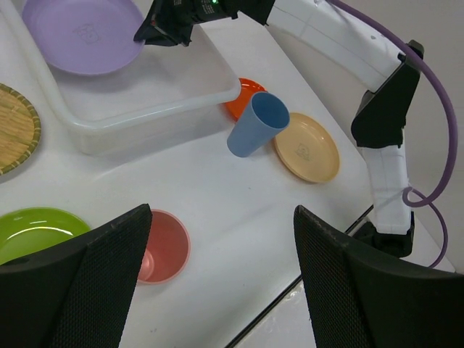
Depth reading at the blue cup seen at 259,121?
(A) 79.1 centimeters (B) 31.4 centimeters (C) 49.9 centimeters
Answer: (C)
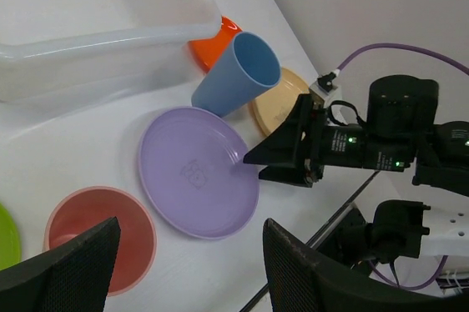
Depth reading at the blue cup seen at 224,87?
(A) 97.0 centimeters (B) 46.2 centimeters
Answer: (B)
